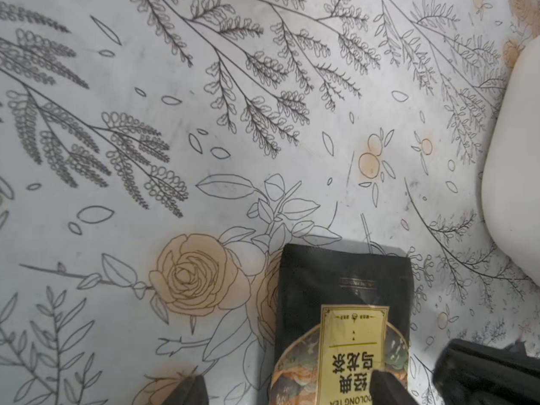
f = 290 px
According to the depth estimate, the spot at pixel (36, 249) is 3 in from the camera.
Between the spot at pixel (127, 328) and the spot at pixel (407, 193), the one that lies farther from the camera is the spot at pixel (407, 193).
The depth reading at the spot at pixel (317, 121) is 5 in.
